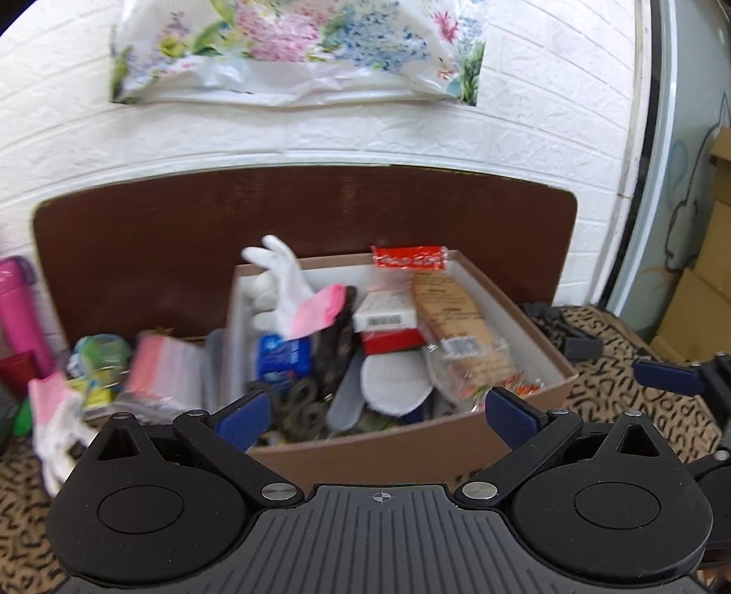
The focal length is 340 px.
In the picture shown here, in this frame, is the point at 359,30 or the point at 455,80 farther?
the point at 455,80

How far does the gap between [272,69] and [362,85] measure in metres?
0.108

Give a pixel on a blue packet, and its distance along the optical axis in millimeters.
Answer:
(283, 357), 337 millimeters

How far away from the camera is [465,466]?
297mm

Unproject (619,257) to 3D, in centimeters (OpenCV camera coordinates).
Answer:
(60.3, -13.1, 69.6)

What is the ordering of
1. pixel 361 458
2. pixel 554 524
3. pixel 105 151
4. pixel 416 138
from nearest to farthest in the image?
pixel 554 524
pixel 361 458
pixel 105 151
pixel 416 138

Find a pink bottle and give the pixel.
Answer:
(18, 311)

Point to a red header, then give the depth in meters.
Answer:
[411, 259], 0.446 meters

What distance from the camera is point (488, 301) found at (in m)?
0.408

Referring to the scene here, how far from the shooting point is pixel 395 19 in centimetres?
26.5

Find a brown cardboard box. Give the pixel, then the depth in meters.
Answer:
(365,452), 0.222 meters

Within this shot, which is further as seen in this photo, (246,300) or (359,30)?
(246,300)

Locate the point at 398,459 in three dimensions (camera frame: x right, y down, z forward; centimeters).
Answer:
(1.5, 11.4, 24.3)

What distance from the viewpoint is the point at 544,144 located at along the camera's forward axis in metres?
0.483

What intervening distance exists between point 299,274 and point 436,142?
0.260 metres

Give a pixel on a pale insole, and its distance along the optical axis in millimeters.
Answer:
[394,381], 326 millimeters

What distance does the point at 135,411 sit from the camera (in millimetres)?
294

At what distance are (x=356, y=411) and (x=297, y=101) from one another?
335mm

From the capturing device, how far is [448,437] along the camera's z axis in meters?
0.246

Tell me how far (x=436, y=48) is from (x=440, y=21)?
4.4 centimetres

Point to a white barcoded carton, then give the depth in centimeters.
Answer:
(389, 315), 36.1 centimeters

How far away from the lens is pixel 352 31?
0.285 meters

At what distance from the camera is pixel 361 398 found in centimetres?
30.9
